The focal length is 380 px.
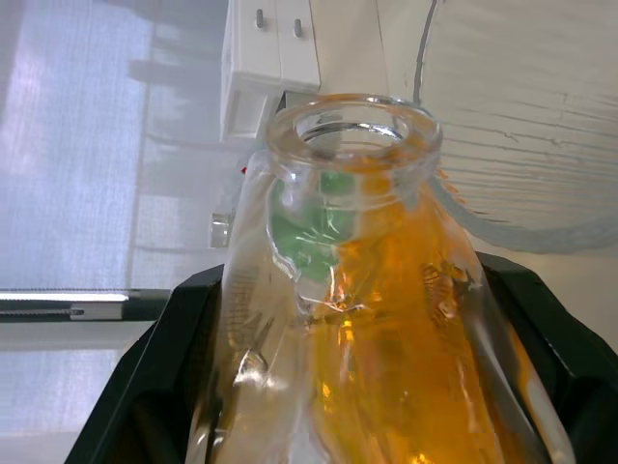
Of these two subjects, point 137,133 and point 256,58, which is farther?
point 137,133

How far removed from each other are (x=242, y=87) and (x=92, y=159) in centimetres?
44.7

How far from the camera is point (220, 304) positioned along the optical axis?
76 millimetres

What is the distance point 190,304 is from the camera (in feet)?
0.23

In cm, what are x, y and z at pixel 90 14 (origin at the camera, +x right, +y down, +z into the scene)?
(-47.3, -46.9, 82.1)

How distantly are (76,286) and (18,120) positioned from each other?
1.124 feet

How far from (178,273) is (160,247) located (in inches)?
2.28

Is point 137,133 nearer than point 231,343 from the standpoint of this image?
No

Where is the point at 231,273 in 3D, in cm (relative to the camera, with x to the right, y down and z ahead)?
(-1.6, 0.9, 7.9)

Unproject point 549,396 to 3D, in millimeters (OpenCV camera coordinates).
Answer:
(41, 28, 64)

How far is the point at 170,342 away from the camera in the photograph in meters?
0.06

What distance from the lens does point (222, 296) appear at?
0.250ft

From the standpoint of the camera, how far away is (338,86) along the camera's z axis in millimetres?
408

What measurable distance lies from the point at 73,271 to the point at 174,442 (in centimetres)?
70.2

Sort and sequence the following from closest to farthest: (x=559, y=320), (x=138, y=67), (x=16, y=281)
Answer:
1. (x=559, y=320)
2. (x=16, y=281)
3. (x=138, y=67)

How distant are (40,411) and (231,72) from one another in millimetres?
570

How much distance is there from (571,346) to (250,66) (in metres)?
0.43

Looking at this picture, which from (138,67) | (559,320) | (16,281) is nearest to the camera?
(559,320)

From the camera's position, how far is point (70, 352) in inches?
23.54

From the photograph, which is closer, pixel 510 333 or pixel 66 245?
pixel 510 333

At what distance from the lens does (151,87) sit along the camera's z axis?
0.81m

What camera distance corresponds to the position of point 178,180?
0.76 meters

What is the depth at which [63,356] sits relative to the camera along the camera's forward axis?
0.59 metres
